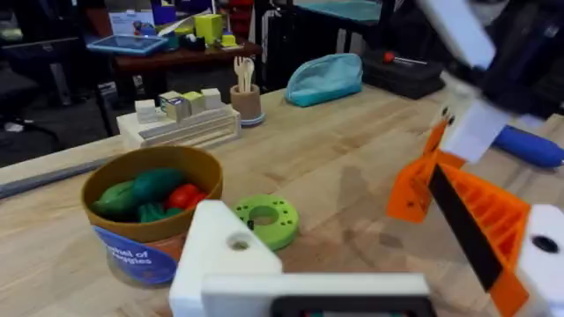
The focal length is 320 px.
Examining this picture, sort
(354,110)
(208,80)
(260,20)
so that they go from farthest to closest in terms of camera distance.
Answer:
(208,80) → (260,20) → (354,110)

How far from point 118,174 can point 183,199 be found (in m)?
0.083

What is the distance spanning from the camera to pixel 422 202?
33.9 centimetres

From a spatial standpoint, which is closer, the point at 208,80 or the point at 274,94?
the point at 274,94

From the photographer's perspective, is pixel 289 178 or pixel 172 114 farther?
pixel 172 114

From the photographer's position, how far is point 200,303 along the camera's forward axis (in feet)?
0.310

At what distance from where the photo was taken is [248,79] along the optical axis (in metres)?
0.650

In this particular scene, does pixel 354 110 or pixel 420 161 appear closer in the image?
pixel 420 161

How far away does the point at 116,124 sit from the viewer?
8.016 ft

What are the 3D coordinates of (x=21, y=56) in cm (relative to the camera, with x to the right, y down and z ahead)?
(-194.2, -79.0, 241.3)

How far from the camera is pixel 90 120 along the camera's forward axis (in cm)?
257.9

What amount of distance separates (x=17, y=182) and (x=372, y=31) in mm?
1696

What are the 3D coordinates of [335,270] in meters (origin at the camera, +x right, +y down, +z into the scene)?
(0.063, 0.123, 0.361)

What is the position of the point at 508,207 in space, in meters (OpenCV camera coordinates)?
(0.089, 0.018, 0.124)

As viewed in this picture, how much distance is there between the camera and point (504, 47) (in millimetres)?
261

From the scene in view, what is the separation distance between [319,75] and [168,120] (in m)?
0.371

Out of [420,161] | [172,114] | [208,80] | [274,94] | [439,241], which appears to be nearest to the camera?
[420,161]

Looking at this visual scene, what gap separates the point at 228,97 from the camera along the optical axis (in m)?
2.891

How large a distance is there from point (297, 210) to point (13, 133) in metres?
2.748

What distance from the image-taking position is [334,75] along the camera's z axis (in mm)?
771

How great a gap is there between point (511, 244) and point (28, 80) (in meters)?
2.567

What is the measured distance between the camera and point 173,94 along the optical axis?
1.883 feet

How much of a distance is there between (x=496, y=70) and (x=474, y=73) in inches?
0.67
